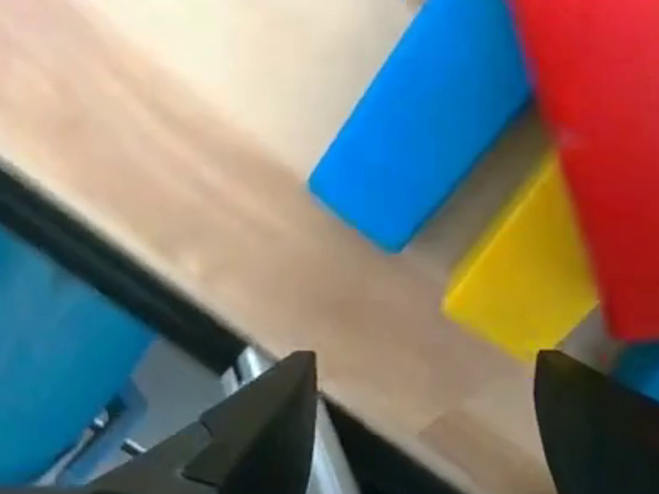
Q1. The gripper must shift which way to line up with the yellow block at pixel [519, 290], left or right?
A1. Right.

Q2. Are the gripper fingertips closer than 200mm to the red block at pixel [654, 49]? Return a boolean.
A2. True

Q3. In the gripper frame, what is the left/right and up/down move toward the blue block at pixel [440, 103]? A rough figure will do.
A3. 2mm right / 51mm up.

